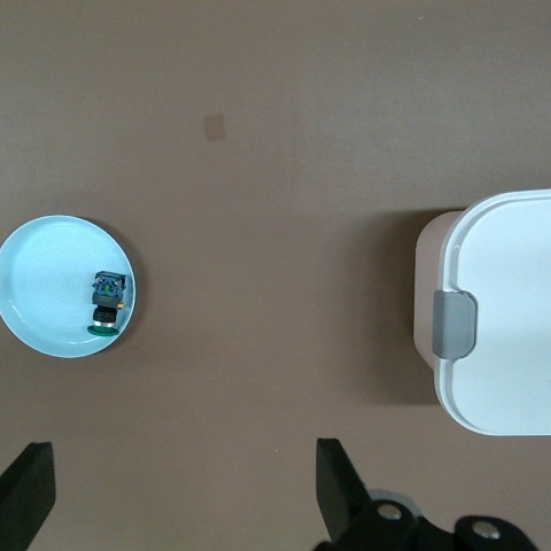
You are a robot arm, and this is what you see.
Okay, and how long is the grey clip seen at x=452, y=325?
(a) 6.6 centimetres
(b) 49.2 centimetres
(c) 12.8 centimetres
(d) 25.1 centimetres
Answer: a
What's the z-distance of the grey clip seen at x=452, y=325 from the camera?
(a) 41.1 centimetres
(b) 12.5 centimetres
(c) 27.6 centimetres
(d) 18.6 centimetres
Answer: a
